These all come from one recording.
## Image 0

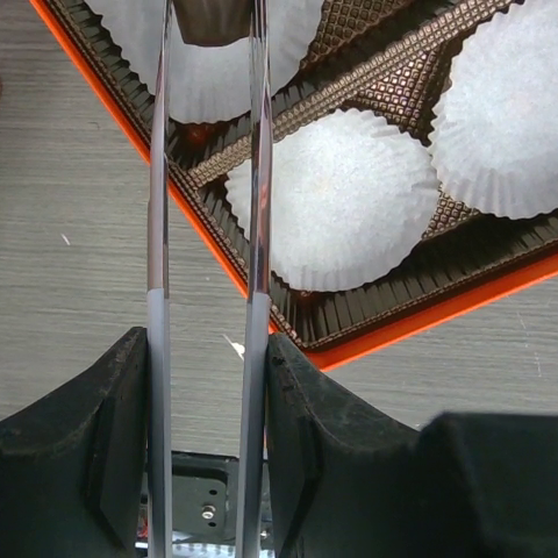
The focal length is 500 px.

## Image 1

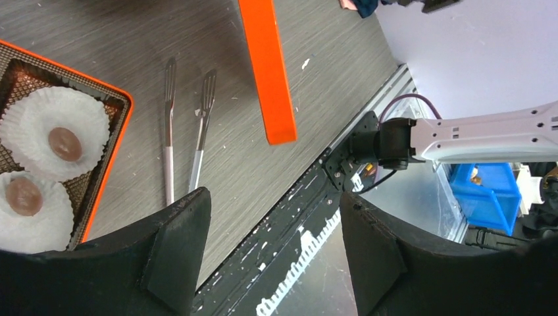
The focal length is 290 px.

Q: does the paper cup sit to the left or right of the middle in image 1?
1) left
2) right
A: 1)
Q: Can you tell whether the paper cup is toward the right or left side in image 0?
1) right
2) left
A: 1)
